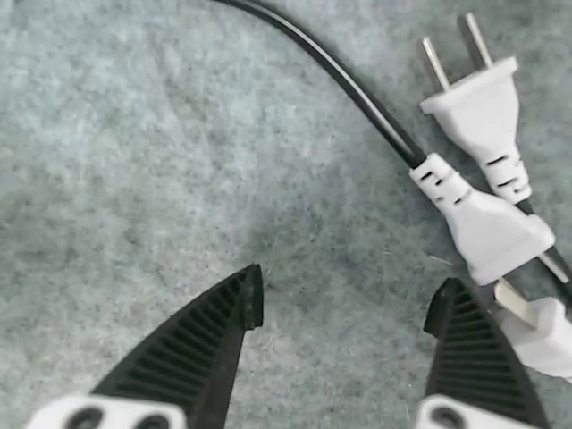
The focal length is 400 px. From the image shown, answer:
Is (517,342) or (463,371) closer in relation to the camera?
(463,371)

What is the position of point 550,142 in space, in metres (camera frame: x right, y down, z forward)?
(0.085, -0.022, 0.130)

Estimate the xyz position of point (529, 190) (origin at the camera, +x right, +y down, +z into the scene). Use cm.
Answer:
(7.9, -0.6, 13.0)

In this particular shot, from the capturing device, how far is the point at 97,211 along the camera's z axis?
5.04 inches

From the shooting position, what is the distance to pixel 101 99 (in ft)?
0.404

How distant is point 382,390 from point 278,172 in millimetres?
82

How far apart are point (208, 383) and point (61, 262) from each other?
0.076 meters

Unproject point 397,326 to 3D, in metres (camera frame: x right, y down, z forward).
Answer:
(0.039, 0.039, 0.136)

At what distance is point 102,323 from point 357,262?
86 millimetres

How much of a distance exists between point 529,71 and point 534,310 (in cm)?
7.6

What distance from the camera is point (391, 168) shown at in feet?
0.430

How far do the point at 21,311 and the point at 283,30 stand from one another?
12.3cm

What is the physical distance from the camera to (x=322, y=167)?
0.419 feet

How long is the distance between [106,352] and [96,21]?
0.340ft

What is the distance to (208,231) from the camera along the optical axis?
128 millimetres

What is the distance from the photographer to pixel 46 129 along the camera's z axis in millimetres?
125

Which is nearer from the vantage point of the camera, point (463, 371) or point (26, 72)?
point (463, 371)

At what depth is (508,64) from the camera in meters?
0.122

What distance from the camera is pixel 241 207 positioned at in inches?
5.02

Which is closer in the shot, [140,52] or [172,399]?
[172,399]

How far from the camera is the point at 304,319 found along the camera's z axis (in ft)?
0.441
